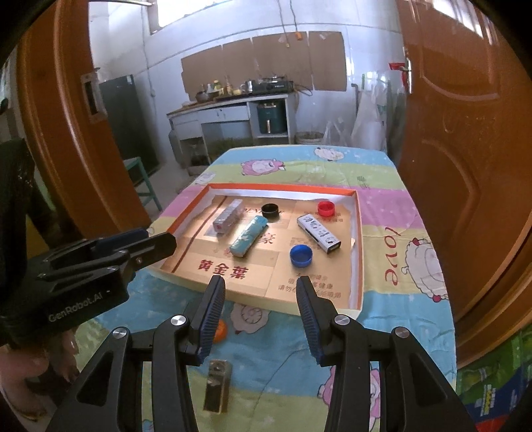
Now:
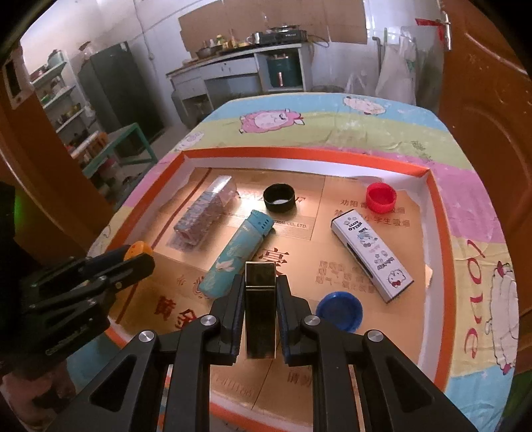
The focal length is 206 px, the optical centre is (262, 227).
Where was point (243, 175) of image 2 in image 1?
[247, 200]
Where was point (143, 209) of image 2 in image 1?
[185, 215]
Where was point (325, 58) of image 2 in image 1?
[308, 106]
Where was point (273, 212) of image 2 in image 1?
[266, 217]
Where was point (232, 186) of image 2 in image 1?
[242, 205]
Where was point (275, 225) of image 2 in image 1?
[268, 223]
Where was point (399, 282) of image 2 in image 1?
[332, 242]
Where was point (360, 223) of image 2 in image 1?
[311, 219]
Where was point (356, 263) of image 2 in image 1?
[310, 237]
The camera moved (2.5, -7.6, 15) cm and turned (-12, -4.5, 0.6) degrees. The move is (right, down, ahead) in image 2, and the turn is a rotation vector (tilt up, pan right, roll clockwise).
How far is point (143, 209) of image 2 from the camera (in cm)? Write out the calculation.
In image 1: (185, 215)
Lens distortion: too large to triangulate
Depth by eye ≈ 21.1 cm
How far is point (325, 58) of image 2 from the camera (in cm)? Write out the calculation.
In image 1: (308, 106)
Lens distortion: too large to triangulate
Depth by eye ≈ 124.1 cm
